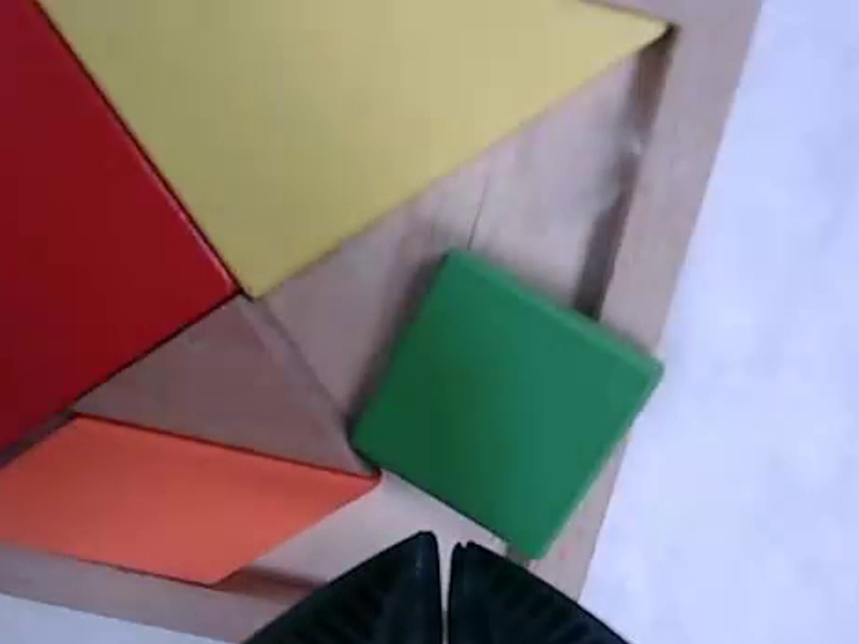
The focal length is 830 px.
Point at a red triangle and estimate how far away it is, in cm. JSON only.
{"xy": [39, 241], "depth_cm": 12.6}
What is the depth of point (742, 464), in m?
0.145
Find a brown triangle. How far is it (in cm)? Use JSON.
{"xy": [232, 379], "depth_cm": 13.4}
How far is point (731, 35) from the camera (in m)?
0.119
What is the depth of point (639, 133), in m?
0.125
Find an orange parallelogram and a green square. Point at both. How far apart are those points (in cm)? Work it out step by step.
Orange parallelogram: at (148, 499), depth ≈ 14.2 cm
Green square: at (506, 403), depth ≈ 13.4 cm
Gap across the image ≈ 6.2 cm
Depth gap = 14.2 - 13.4 = 0.8 cm
Total distance = √(gap across the image² + depth gap²) = √(6.2² + 0.8²) = 6.3 cm
